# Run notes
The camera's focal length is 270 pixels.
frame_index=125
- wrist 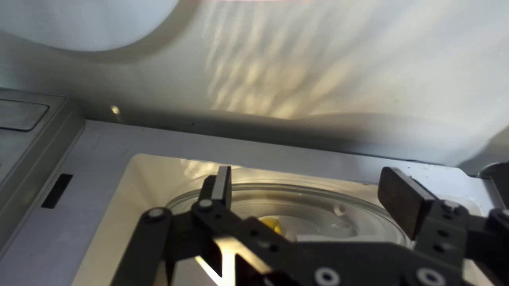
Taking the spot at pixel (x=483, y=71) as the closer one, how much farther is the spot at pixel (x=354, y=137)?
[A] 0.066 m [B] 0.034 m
[A] 0.066 m
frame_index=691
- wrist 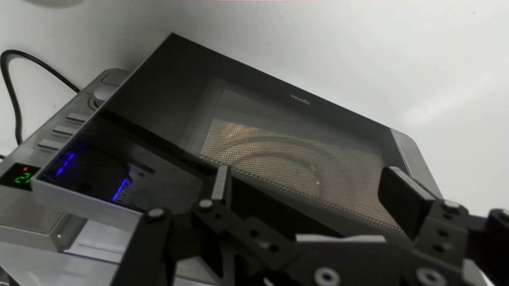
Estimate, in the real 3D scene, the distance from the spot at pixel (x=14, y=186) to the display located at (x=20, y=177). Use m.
0.009 m
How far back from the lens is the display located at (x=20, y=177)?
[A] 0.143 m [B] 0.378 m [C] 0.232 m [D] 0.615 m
[C] 0.232 m
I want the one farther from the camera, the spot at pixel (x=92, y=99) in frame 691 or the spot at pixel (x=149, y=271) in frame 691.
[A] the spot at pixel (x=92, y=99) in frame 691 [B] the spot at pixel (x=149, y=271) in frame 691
[A] the spot at pixel (x=92, y=99) in frame 691
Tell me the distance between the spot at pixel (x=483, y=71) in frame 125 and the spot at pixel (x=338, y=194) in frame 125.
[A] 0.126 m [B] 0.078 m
[A] 0.126 m
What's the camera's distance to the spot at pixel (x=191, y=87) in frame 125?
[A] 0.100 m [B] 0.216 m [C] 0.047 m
[B] 0.216 m
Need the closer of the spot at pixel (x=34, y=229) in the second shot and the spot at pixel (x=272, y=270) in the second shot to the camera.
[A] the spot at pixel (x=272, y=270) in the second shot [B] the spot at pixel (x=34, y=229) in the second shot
[A] the spot at pixel (x=272, y=270) in the second shot
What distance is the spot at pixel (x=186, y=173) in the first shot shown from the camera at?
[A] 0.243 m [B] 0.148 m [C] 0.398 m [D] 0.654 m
[A] 0.243 m
